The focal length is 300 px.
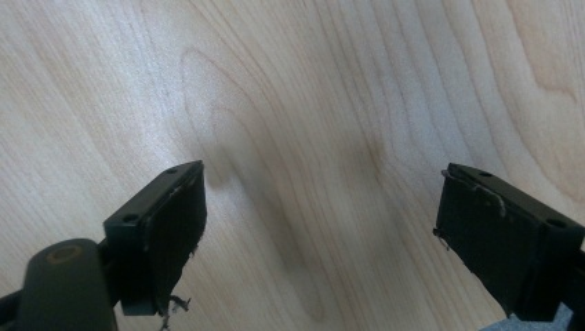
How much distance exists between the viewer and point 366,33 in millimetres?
108

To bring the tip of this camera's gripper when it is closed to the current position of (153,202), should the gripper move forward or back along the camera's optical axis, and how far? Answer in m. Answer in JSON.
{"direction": "back", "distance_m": 0.044}

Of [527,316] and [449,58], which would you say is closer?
[527,316]

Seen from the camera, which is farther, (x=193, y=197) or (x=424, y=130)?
(x=424, y=130)

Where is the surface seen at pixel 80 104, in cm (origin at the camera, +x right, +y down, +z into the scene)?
(-7.5, -2.2, 10.6)

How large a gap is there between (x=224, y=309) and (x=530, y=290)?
111 mm

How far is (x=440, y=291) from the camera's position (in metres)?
0.139

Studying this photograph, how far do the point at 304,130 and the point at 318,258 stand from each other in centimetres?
5.6

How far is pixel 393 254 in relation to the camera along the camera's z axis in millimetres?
131

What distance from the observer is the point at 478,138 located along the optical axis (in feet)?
0.398

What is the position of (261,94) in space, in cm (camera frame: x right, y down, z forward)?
(-1.1, -2.6, 11.0)

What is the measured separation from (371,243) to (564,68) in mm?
103

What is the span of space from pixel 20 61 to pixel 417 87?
141mm

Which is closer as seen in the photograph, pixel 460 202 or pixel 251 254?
pixel 460 202

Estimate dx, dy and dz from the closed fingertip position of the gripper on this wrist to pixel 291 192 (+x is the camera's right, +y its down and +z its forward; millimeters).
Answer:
(-9, 4, 8)

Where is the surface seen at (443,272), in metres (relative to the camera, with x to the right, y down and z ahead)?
(0.069, 0.049, 0.136)

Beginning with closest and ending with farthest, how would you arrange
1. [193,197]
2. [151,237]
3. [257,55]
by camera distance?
1. [151,237]
2. [193,197]
3. [257,55]

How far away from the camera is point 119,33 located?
4.00 inches

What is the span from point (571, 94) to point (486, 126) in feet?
0.119

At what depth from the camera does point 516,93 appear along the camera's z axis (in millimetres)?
118

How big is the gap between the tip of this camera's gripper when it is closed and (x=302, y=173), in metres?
0.009

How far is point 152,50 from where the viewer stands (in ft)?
0.340

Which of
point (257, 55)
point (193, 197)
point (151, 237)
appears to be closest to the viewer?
point (151, 237)

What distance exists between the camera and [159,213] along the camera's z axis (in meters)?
0.068

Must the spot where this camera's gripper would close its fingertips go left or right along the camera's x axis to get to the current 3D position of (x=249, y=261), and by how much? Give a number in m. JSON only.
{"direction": "left", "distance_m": 0.027}

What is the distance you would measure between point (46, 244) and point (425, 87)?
160mm

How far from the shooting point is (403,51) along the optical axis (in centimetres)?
11.0
